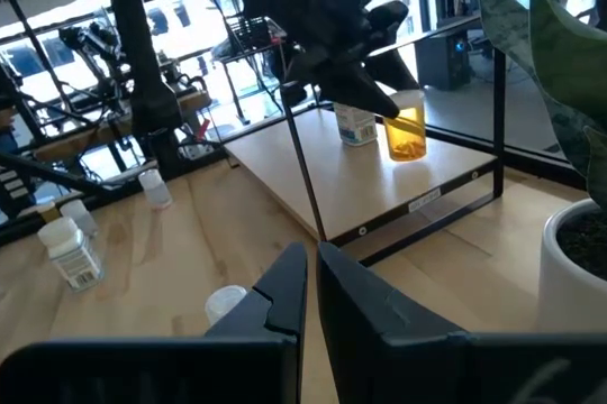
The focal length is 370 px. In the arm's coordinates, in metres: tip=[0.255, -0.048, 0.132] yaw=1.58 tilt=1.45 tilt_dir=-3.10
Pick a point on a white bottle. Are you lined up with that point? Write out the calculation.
White bottle: pixel (354, 124)
Where the gripper would land if lowered vertically: below the image
Error right in the image ≈ 0.056 m
Error up in the image ≈ 0.346 m
Image right, in the arm's axes = (cos(yaw), sin(yaw)) = (cos(1.58), sin(1.58)) = (-0.009, 1.000)
Image up, in the arm's axes = (-sin(yaw), cos(yaw)) = (-1.000, -0.009)
Move = error right * image right + error up * image up = 0.056 * (-0.009, 1.000) + 0.346 * (-1.000, -0.009) = (-0.347, 0.053) m
Target = tip + move = (0.255, -0.048) + (-0.347, 0.053) = (-0.092, 0.005) m
Distance to move = sqrt((-0.347)^2 + 0.053^2) = 0.351 m
Lined up (within 0.02 m)? 0.351 >= 0.02, so no
